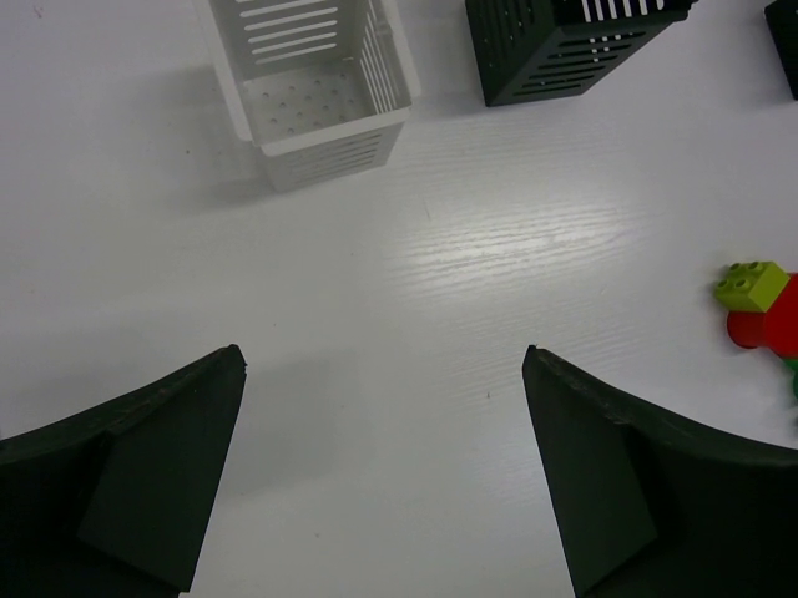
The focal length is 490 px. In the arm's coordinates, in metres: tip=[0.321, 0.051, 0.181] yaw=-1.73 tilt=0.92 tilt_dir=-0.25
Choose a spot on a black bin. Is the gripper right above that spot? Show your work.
Black bin: at (541, 49)
Spot straight below the gripper: (361, 339)
Error right in the picture ≈ 0.092 m
Error up in the picture ≈ 0.153 m
Picture right, in the arm's axes = (cos(yaw), sin(yaw)) = (cos(-1.73), sin(-1.73)) = (-0.159, -0.987)
Picture up, in the arm's axes = (-sin(yaw), cos(yaw)) = (0.987, -0.159)
Move = error right × picture right + error up × picture up = 0.092 × (-0.159, -0.987) + 0.153 × (0.987, -0.159) = (0.136, -0.115) m
New position = tip + move = (0.321, 0.051) + (0.136, -0.115) = (0.457, -0.064) m
Length of the move = √(0.136² + (-0.115)²) = 0.178 m
Lined up (within 0.02 m)? 0.178 ≥ 0.02, so no
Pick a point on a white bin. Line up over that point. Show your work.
White bin: at (317, 75)
Spot straight below the gripper: (361, 339)
Error right in the picture ≈ -0.028 m
Error up in the picture ≈ 0.172 m
Picture right, in the arm's axes = (cos(yaw), sin(yaw)) = (cos(-1.73), sin(-1.73)) = (-0.159, -0.987)
Picture up, in the arm's axes = (-sin(yaw), cos(yaw)) = (0.987, -0.159)
Move = error right × picture right + error up × picture up = -0.028 × (-0.159, -0.987) + 0.172 × (0.987, -0.159) = (0.174, 0.000) m
New position = tip + move = (0.321, 0.051) + (0.174, 0.000) = (0.495, 0.051) m
Length of the move = √(0.174² + 0.000²) = 0.174 m
Lined up before moving (within 0.02 m)? 0.174 ≥ 0.02, so no
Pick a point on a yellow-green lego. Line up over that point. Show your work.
Yellow-green lego: at (752, 287)
Spot straight below the gripper: (361, 339)
Error right in the picture ≈ 0.270 m
Error up in the picture ≈ 0.033 m
Picture right, in the arm's axes = (cos(yaw), sin(yaw)) = (cos(-1.73), sin(-1.73)) = (-0.159, -0.987)
Picture up, in the arm's axes = (-sin(yaw), cos(yaw)) = (0.987, -0.159)
Move = error right × picture right + error up × picture up = 0.270 × (-0.159, -0.987) + 0.033 × (0.987, -0.159) = (-0.010, -0.272) m
New position = tip + move = (0.321, 0.051) + (-0.010, -0.272) = (0.311, -0.221) m
Length of the move = √((-0.010)² + (-0.272)²) = 0.272 m
Lined up before moving (within 0.02 m)? 0.272 ≥ 0.02, so no
